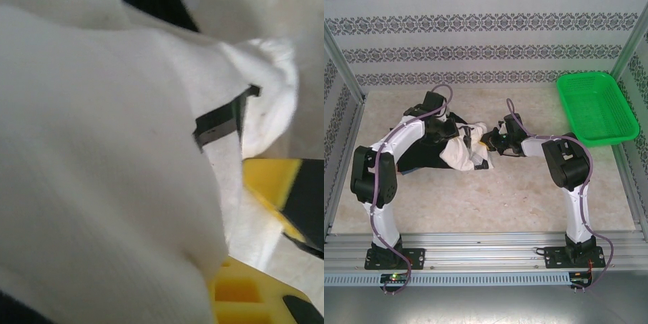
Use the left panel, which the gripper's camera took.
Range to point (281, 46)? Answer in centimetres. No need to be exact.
Roughly 17 centimetres from the viewpoint.

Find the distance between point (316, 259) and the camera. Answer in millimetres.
Estimated at 299 millimetres.

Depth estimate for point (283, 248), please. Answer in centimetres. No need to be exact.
The camera is 27 centimetres from point (283, 248).

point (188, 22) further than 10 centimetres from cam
Yes

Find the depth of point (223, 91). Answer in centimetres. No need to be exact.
Point (223, 91) sits about 13 centimetres away.

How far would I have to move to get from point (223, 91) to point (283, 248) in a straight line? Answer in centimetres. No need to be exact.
21 centimetres or so.

